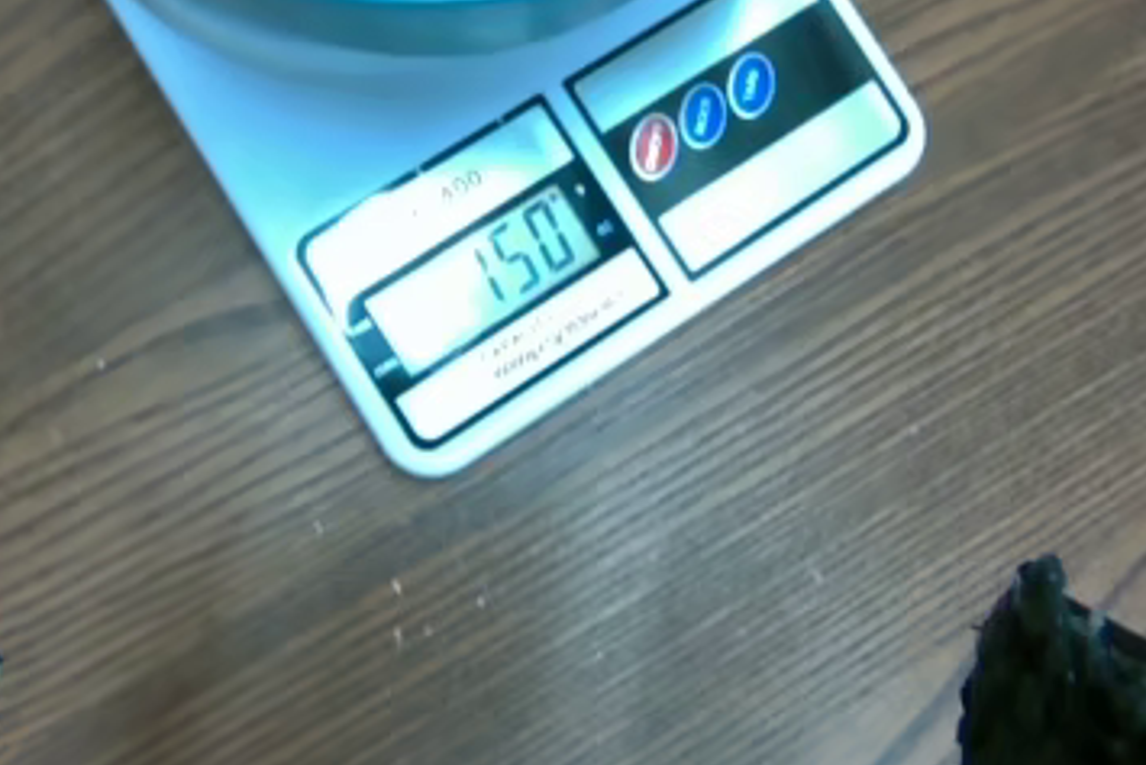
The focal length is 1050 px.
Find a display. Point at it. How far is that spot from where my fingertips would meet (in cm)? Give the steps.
Where the fingertips would meet: pixel (488, 636), depth ≈ 9.5 cm
Display: pixel (489, 275), depth ≈ 24.0 cm
Ahead = object depth - fingertip depth = 24.0 - 9.5 = 14.5 cm
Right of the fingertips ≈ -0.1 cm
Down from the fingertips ≈ -3.1 cm
Distance = sqrt(ahead^2 + right^2 + down^2) = sqrt(14.5^2 + (-0.1)^2 + (-3.1)^2) = 14.8 cm
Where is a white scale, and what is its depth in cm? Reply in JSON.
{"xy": [511, 208], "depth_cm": 24.2}
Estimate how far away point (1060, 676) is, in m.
0.085
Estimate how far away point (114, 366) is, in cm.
24.9
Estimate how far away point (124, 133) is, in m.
0.262
